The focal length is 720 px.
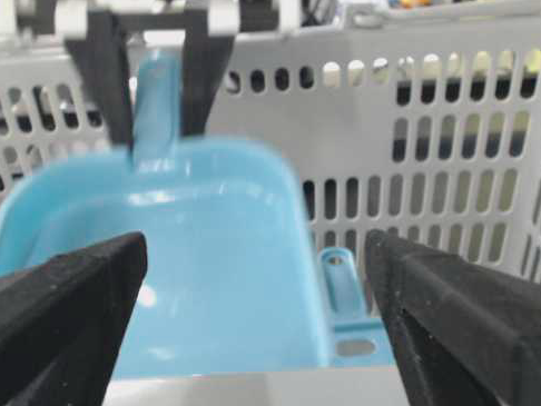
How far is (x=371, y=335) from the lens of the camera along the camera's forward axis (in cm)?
40.8

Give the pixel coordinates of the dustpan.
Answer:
(169,267)

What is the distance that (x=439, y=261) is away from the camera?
0.127 m

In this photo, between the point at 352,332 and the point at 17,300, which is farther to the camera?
the point at 352,332

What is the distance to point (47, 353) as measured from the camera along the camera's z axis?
10.6 centimetres

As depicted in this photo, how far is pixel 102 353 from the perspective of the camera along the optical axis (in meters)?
0.139

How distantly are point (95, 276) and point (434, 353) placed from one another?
0.203 feet

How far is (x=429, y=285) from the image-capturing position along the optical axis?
0.122 metres

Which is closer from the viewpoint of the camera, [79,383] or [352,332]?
[79,383]

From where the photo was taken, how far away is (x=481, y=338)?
0.346 ft

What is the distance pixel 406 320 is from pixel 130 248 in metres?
0.058

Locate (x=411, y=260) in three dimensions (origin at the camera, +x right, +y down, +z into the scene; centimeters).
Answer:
(2.5, 1.0, 13.1)

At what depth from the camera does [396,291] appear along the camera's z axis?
0.144m

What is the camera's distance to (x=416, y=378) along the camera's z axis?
0.438 ft

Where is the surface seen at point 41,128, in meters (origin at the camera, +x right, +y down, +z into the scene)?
(-0.146, -0.048, 0.459)

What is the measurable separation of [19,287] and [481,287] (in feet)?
0.228
